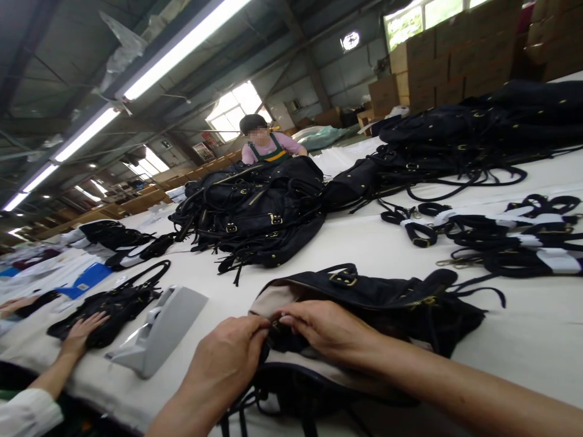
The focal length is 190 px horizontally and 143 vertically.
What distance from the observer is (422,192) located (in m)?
0.596

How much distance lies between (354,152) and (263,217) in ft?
3.244

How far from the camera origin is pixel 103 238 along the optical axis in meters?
1.071

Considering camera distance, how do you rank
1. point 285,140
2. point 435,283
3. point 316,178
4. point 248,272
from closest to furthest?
point 435,283 < point 248,272 < point 316,178 < point 285,140

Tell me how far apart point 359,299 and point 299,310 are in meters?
0.083

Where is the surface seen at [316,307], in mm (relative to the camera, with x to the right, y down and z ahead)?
(30, 146, 238)

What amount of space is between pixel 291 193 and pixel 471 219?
1.558 ft

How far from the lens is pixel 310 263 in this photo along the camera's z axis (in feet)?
1.668

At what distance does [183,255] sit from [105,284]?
1.651 ft

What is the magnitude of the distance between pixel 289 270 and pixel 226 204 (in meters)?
0.370

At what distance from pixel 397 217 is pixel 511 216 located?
19.6cm

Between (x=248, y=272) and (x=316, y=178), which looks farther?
(x=316, y=178)

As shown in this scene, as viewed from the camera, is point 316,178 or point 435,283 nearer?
point 435,283

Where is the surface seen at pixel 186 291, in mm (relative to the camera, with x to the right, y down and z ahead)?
(-279, 255, 486)

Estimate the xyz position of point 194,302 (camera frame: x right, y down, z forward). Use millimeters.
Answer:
(-262, 298, 496)

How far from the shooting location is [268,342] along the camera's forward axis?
0.968 ft

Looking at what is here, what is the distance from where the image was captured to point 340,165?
1.121 meters

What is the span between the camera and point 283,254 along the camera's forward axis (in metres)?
0.516

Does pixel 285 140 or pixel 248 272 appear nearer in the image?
pixel 248 272

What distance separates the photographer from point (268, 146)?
1488mm

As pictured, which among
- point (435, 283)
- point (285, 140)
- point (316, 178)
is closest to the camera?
point (435, 283)

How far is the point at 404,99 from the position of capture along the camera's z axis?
3.461 m

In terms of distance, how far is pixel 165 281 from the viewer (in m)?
0.685
